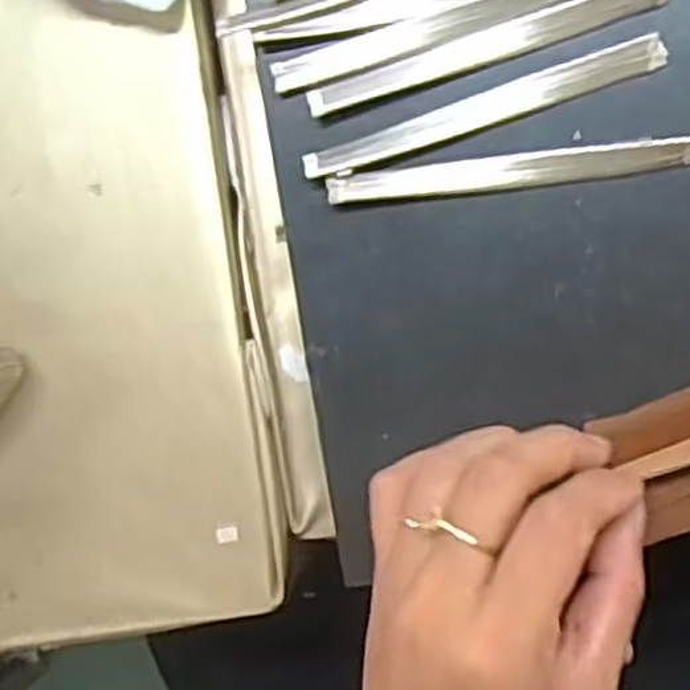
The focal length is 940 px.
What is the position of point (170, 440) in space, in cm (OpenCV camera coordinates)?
(-6.2, 3.3, 35.2)

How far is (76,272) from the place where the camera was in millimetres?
357

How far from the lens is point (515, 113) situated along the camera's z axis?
0.986 ft

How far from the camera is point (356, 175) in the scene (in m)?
0.311

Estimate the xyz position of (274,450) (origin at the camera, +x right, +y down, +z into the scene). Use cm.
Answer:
(-2.5, 3.7, 34.9)

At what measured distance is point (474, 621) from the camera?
25.2cm

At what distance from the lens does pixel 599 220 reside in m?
0.303

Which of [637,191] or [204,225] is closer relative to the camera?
[637,191]

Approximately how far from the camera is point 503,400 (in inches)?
12.36

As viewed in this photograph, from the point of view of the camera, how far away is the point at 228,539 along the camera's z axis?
35.1 centimetres

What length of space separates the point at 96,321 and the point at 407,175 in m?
0.130

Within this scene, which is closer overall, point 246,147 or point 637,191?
point 637,191

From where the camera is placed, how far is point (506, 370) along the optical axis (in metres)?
0.313

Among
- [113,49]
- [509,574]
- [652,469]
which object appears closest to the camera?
[509,574]

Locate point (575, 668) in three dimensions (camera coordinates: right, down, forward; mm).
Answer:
(66, 91, 271)

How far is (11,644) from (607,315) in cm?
24.9

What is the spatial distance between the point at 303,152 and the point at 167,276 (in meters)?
0.073

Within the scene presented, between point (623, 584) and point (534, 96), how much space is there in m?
0.154

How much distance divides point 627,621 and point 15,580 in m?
0.221

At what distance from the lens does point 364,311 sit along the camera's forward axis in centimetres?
31.9

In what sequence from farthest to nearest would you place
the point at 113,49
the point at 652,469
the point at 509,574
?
the point at 113,49, the point at 652,469, the point at 509,574

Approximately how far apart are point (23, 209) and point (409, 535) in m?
0.189

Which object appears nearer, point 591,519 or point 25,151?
point 591,519
